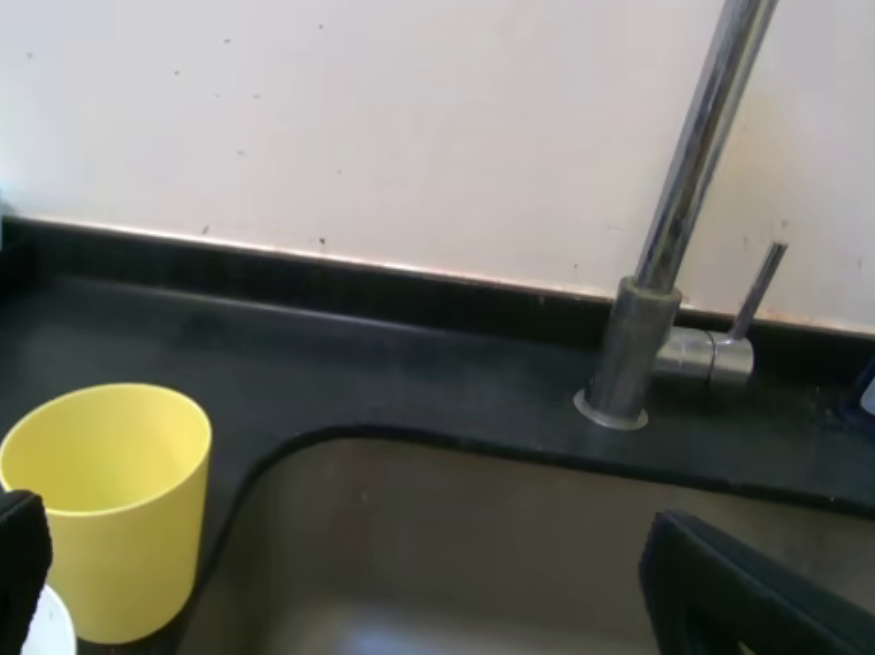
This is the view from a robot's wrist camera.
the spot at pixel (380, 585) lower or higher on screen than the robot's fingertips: Lower.
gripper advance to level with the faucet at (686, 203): 26.8cm.
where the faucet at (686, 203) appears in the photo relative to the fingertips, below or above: Above.
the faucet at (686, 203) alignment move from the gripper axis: Right 18.4cm, down 3.1cm.
